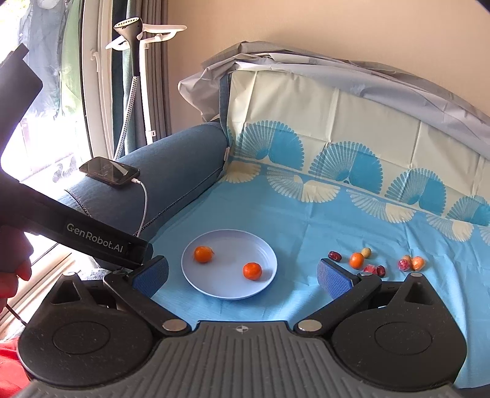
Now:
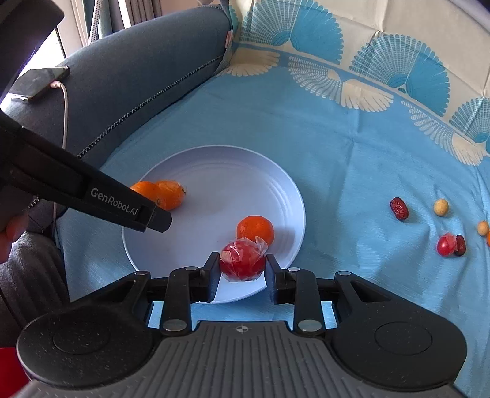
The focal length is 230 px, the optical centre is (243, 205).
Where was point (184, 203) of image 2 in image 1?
[213, 258]
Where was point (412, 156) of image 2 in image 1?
[348, 226]
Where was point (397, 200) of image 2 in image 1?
[333, 252]
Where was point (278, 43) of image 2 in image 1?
[260, 157]
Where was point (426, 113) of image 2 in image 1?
[365, 194]
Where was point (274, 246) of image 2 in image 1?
[262, 277]
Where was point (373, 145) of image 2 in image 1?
[320, 224]
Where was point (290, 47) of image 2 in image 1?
[268, 160]
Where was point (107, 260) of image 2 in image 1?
[168, 286]
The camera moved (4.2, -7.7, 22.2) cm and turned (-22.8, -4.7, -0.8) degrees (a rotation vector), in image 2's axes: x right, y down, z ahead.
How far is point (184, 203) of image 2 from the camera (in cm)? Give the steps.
Match in image 1: (213, 258)
Lens distortion: small
Without the rotation = (213, 258) rotated by (22.8, 4.7, 0.8) degrees = (232, 165)
Shift in x = 232 - 184 = 48 px
Pixels from centre = 232 - 243 = -11 px
Depth = (focal length * move right - pixels from centre * move ahead) / shift = (230 * 4.2 - (-11) * 22.2) / 48 = (966 - (-244.2)) / 48 = 1210.2 / 48 = 25.2 cm
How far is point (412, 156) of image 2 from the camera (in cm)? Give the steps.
Match in image 1: (348, 226)
Lens distortion: too large to triangulate
Estimated depth ≈ 30.9 cm
